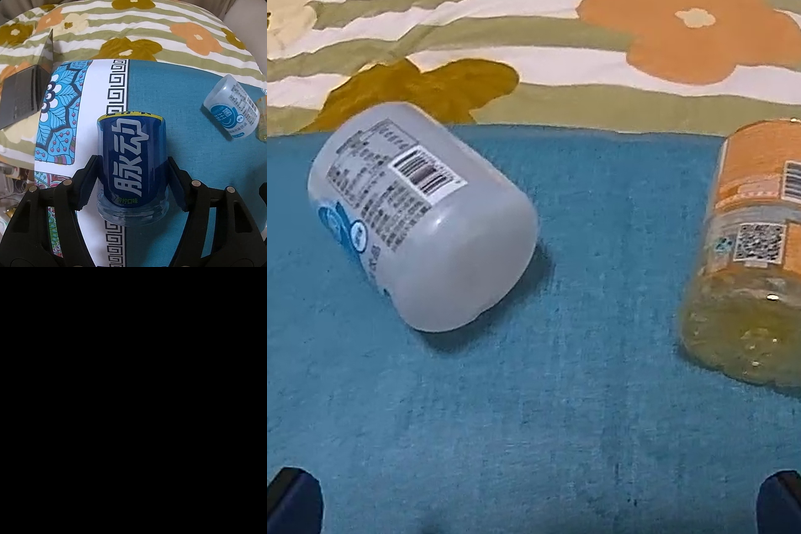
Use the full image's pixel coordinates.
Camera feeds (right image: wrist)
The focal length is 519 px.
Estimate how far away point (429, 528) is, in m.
0.168
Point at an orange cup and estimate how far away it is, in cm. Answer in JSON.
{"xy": [775, 272], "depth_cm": 13.4}
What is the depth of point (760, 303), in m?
0.138
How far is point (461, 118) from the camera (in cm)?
49.6
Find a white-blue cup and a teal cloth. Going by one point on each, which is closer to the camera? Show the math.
White-blue cup: pixel (422, 231), depth: about 14.9 cm
Teal cloth: pixel (577, 428), depth: about 17.8 cm
Depths: 14.9 < 17.8
Answer: white-blue cup
